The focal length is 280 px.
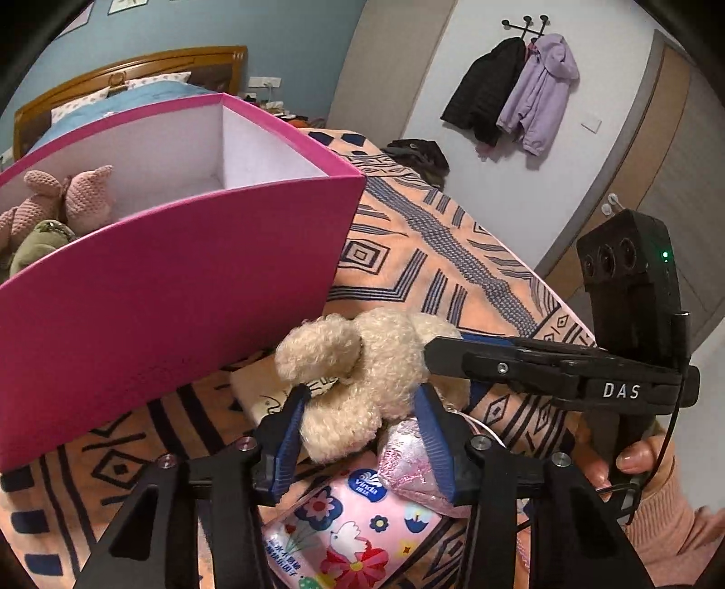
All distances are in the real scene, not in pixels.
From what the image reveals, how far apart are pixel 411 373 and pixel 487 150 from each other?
151.0cm

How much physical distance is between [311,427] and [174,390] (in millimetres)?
90

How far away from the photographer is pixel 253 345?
0.151 m

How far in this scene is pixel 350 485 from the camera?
0.106 metres

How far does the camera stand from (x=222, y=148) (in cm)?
22.3

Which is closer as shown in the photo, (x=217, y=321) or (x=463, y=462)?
(x=463, y=462)

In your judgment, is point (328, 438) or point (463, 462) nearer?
point (463, 462)

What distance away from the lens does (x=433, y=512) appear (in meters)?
0.105

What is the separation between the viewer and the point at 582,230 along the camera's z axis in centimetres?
94.9

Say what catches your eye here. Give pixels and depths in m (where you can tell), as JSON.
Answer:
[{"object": "flowered tissue pack", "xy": [358, 539], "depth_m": 0.090}, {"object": "olive green soft toy", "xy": [39, 247]}, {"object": "pink knitted toy", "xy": [68, 199]}, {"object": "cream fluffy plush toy", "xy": [358, 363], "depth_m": 0.112}, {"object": "large pink box", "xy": [181, 281], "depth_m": 0.084}]

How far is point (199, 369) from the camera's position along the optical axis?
0.130 m

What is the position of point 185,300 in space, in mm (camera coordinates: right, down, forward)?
(-69, -7, 92)

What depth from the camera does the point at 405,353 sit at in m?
0.117

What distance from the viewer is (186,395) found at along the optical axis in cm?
12.6

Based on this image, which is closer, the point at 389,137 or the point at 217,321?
the point at 217,321

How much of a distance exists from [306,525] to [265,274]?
0.353 ft

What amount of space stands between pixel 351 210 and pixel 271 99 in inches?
89.10

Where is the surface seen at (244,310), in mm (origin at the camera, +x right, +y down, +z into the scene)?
(-56, -4, 123)
